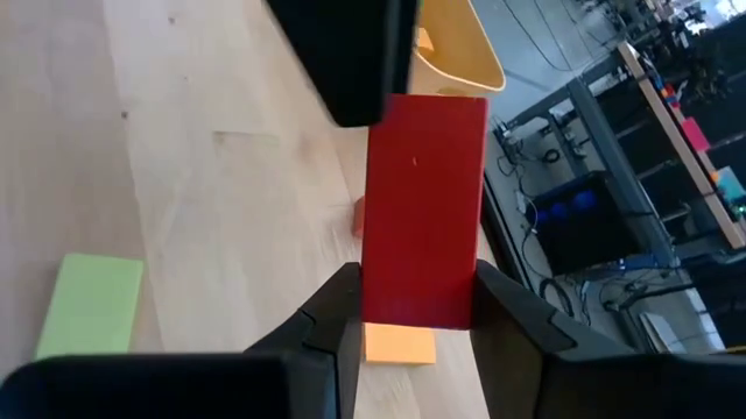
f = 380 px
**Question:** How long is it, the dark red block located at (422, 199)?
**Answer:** 6.0 cm

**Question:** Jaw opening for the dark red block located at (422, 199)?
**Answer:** 2.9 cm

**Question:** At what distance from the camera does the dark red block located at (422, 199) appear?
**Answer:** 9.8 cm

